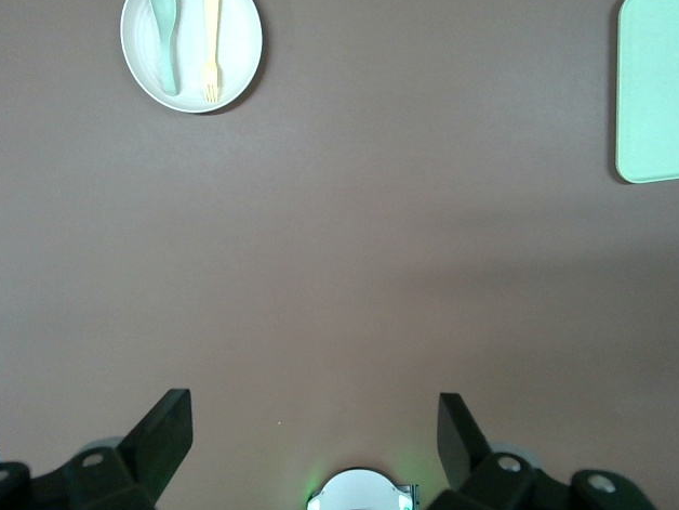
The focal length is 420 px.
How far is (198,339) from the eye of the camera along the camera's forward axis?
2.277 feet

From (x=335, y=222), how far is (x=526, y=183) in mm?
293

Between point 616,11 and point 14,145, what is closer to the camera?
point 616,11

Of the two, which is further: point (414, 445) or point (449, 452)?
point (414, 445)

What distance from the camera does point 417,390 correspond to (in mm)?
700

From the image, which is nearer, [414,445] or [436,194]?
[436,194]

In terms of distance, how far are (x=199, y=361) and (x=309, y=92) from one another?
0.47 metres

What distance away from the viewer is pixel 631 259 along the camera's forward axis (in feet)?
2.12

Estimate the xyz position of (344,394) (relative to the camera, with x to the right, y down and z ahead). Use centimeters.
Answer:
(0.8, 23.6, 70.6)

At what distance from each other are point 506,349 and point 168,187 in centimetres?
59.6

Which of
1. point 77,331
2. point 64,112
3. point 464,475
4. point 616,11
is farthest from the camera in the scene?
point 77,331

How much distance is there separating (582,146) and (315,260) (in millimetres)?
434

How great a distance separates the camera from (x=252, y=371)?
70.3 cm

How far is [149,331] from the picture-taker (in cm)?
69.4

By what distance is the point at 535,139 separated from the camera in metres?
0.61

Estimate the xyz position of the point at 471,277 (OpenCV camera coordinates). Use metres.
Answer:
(0.209, 0.036, 0.659)

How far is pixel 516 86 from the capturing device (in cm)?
60.2

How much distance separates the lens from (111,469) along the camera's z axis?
105 millimetres

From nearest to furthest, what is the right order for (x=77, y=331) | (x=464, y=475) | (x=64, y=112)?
(x=464, y=475), (x=64, y=112), (x=77, y=331)

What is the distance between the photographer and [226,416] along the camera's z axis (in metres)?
0.72

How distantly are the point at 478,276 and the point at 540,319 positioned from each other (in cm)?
12.6

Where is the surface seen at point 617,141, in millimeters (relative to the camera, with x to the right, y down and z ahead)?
(408, -166, 607)

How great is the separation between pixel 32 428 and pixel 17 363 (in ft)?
0.41
